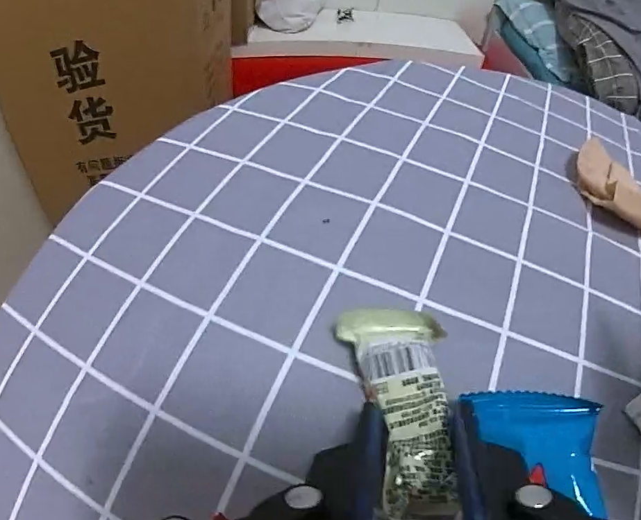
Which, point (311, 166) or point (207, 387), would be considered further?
point (311, 166)

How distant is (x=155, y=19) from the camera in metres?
0.585

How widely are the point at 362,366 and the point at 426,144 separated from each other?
0.132 meters

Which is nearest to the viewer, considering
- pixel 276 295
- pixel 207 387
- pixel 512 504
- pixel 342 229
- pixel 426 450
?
pixel 512 504

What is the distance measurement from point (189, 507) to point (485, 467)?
0.086m

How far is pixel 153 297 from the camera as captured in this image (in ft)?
0.499

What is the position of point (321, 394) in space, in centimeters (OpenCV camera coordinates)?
(-0.1, 4.2, 13.0)

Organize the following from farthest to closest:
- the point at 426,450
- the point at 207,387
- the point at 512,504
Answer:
the point at 207,387 → the point at 426,450 → the point at 512,504

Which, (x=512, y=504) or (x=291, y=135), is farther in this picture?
(x=291, y=135)

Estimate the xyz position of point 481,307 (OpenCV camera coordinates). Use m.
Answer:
(0.060, 0.018, 0.152)

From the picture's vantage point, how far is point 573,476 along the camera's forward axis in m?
0.099

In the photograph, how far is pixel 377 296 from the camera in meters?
0.154

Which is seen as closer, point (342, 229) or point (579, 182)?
point (342, 229)

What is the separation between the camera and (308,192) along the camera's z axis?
0.187 metres

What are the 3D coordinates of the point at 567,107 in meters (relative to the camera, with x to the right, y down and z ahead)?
(0.175, -0.120, 0.264)

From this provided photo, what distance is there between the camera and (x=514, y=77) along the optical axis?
0.925 feet

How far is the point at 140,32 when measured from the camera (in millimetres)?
598

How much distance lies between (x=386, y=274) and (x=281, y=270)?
40 millimetres

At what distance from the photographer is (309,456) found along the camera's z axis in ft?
0.386

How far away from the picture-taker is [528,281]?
0.160m

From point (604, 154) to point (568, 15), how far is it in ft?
3.419

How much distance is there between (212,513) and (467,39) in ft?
4.373
